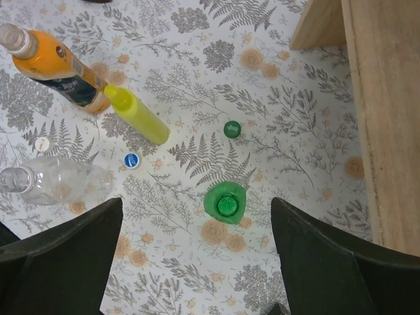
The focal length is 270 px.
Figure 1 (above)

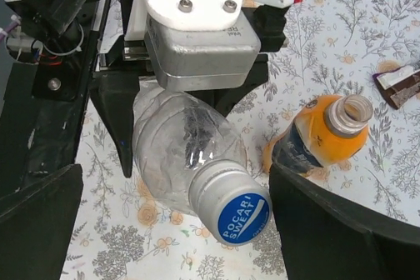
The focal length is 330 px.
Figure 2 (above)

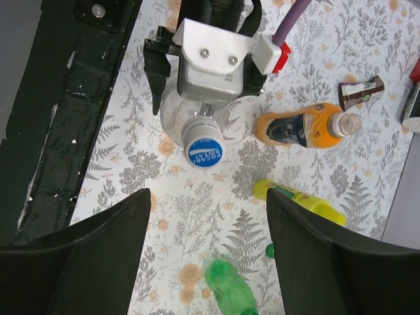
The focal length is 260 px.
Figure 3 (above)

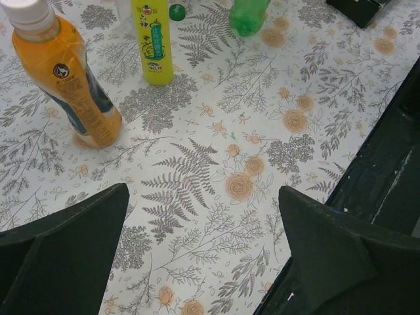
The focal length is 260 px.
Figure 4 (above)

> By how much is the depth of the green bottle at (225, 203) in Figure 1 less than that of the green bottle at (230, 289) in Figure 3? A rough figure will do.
4 inches
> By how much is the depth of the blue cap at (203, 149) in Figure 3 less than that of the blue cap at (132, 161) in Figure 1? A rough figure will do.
12 inches
